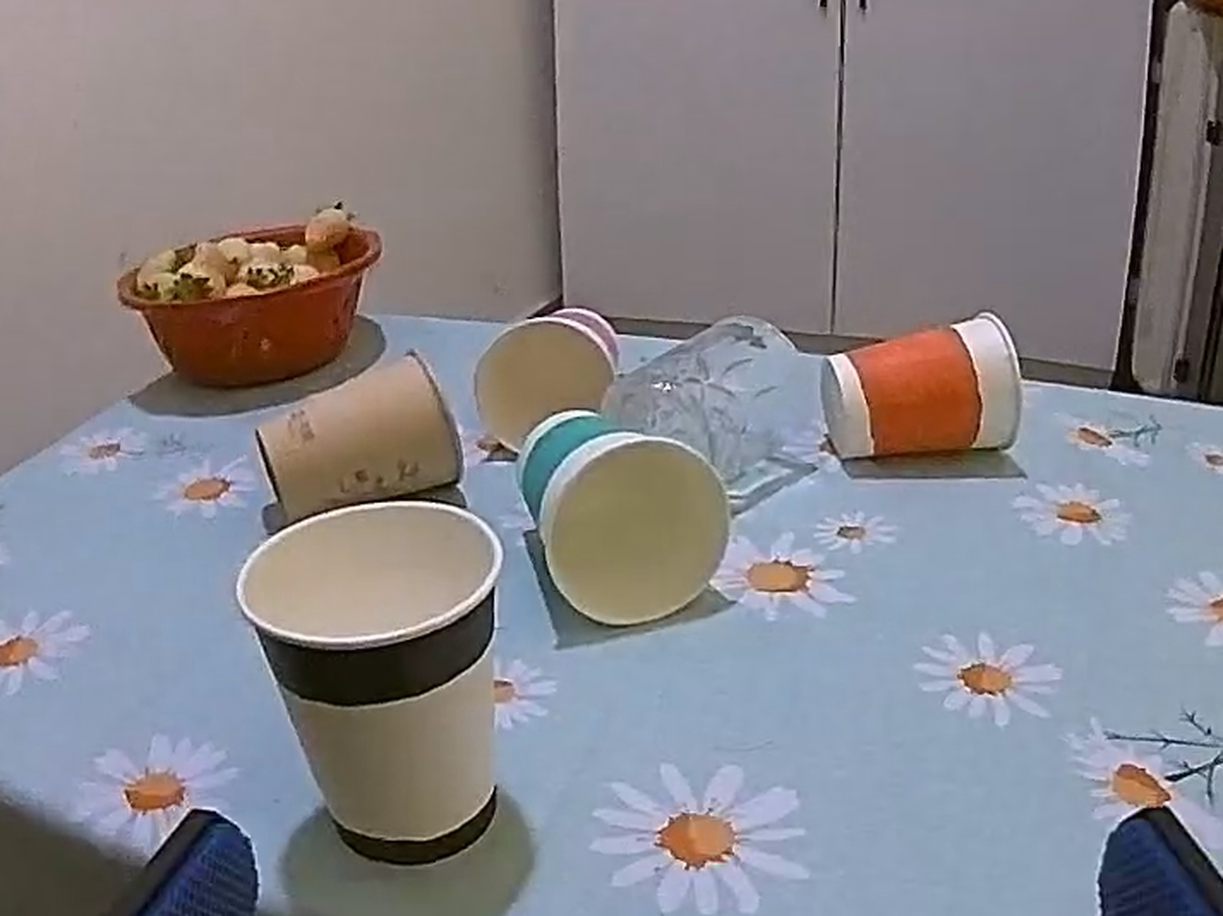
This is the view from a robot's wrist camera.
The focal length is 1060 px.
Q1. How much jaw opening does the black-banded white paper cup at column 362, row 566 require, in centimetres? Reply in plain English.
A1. To grasp the black-banded white paper cup at column 362, row 566, the gripper must open about 5.8 centimetres.

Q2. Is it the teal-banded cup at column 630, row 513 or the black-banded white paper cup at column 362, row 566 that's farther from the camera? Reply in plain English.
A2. Between the teal-banded cup at column 630, row 513 and the black-banded white paper cup at column 362, row 566, the more distant from the lens is the teal-banded cup.

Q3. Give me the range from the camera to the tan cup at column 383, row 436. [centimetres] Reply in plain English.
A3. Relative to the camera, the tan cup at column 383, row 436 sits at a depth of 47.5 centimetres.

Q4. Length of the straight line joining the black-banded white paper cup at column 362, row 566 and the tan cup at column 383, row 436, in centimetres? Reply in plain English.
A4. As the crow flies, the black-banded white paper cup at column 362, row 566 to the tan cup at column 383, row 436 is 18.6 centimetres.

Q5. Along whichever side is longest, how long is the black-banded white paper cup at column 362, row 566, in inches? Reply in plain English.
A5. The object referred to as the black-banded white paper cup at column 362, row 566 is roughly 4.2 inches long.

